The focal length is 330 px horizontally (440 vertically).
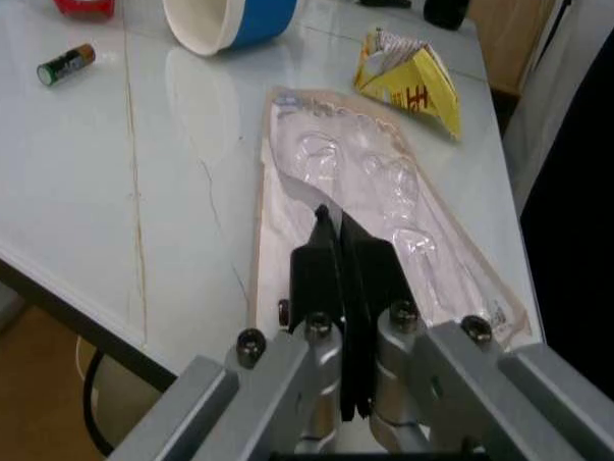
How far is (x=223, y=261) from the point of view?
14.1 cm

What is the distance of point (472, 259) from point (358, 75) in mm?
166

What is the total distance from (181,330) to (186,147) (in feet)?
0.332

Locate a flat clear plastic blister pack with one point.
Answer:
(384, 223)

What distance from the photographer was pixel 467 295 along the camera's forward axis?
0.514 ft

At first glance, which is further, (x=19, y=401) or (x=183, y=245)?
(x=19, y=401)

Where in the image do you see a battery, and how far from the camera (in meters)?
[67, 64], 0.214 meters

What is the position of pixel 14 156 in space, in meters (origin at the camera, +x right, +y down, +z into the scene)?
(-0.146, -0.028, 0.160)

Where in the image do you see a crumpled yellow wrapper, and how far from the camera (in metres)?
(409, 80), 0.268 metres

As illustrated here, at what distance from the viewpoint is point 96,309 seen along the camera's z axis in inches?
4.69

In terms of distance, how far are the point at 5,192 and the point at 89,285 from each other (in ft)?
0.208

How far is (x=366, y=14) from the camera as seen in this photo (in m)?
0.522

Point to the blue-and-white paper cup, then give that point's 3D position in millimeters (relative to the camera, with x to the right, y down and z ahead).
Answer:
(232, 13), at (-59, -129, 259)

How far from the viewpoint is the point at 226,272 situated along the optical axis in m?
0.138

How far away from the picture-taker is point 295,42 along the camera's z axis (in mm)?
359

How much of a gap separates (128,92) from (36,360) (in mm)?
975

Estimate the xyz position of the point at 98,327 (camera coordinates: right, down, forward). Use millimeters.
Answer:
(-78, 27, 120)

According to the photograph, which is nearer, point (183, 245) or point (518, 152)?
point (183, 245)

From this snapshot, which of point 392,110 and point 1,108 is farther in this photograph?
point 392,110

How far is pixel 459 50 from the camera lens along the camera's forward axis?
1.583 feet

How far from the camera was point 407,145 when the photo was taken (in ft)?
0.784
